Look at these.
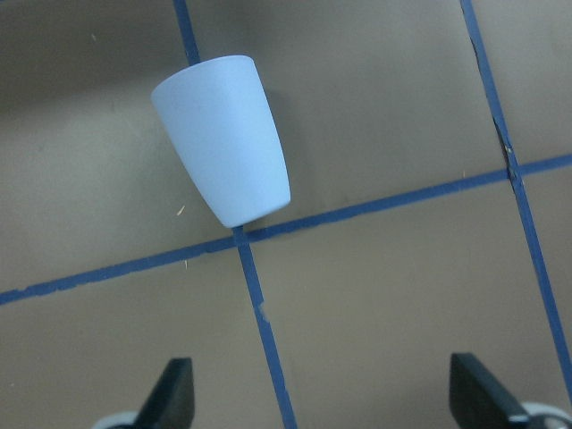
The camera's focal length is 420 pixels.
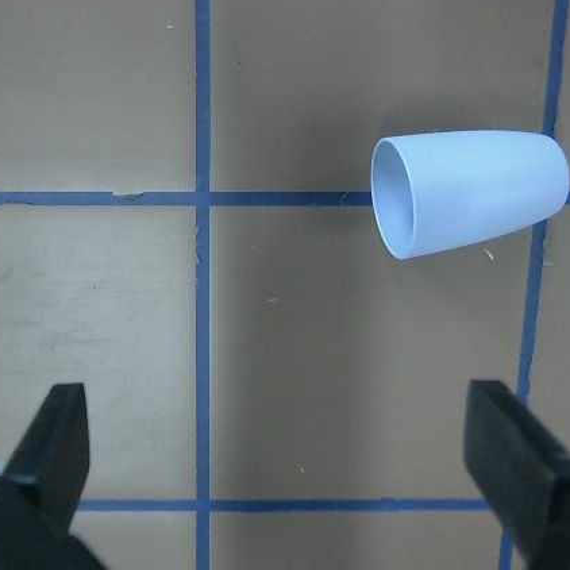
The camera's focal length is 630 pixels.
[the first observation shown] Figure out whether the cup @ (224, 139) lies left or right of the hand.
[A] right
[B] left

B

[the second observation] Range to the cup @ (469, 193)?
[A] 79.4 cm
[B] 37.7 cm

B

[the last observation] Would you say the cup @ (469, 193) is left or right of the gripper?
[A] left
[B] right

B

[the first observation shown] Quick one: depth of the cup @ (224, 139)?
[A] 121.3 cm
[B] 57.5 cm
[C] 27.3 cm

C

